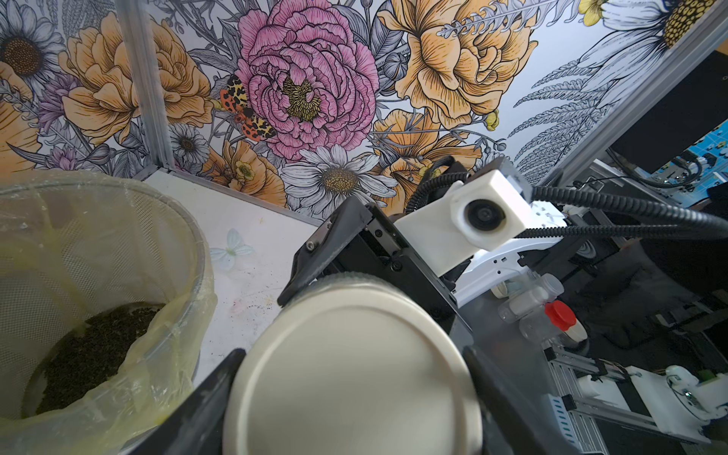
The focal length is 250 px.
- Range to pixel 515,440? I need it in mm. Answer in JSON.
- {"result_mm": 64}
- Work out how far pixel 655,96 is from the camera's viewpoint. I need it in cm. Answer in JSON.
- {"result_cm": 50.3}
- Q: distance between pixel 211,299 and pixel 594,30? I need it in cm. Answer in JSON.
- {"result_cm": 75.4}
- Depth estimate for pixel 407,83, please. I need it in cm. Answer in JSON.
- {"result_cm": 57.0}
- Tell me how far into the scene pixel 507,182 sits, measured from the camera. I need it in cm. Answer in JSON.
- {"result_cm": 14.6}
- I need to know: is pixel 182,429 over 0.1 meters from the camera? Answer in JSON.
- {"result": false}
